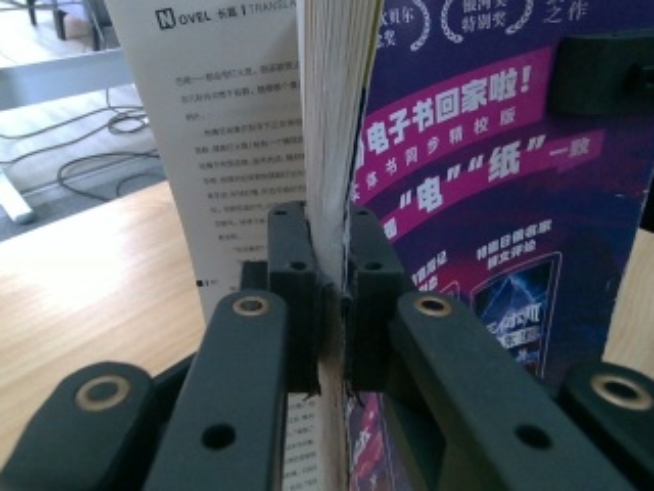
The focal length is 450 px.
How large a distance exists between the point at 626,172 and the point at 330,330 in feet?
0.471

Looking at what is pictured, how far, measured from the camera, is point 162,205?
44.3cm

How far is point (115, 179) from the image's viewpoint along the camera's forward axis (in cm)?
160.1

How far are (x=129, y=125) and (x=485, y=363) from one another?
2.198m

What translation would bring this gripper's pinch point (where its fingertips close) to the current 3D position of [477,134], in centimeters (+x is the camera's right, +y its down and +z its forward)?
(5.4, -3.2, 4.3)

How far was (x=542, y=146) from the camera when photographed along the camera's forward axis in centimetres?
16.2

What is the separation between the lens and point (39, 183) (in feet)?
5.015

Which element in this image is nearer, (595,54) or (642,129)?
(595,54)

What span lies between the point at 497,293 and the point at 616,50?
0.089 meters

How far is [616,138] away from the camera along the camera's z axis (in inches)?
6.52

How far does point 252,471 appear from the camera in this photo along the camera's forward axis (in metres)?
0.045

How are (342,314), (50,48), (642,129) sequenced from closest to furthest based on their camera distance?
(342,314) < (642,129) < (50,48)

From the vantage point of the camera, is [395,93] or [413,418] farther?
[395,93]

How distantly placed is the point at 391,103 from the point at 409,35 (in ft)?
0.060

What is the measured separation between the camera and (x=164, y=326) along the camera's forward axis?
31.9cm

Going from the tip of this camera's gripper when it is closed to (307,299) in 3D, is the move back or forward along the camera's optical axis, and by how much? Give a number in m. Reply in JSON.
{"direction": "back", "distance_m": 0.025}

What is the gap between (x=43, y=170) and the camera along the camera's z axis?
5.239ft

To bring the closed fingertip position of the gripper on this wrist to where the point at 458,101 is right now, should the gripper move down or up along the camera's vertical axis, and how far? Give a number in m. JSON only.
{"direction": "up", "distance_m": 0.040}

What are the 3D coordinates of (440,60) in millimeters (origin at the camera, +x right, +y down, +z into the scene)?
(33, -54, 132)

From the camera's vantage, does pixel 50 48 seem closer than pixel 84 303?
No

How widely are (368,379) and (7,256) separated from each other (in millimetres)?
398

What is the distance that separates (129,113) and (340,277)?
2264mm

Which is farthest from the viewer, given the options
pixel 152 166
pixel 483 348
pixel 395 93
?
pixel 152 166

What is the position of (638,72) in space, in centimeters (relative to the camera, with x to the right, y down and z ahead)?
(9.2, -5.1, 13.9)

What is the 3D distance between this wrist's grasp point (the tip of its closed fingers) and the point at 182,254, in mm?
305

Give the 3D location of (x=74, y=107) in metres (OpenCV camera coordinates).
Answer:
(-1.186, -0.649, 1.977)

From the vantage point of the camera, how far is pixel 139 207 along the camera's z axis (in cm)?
43.7
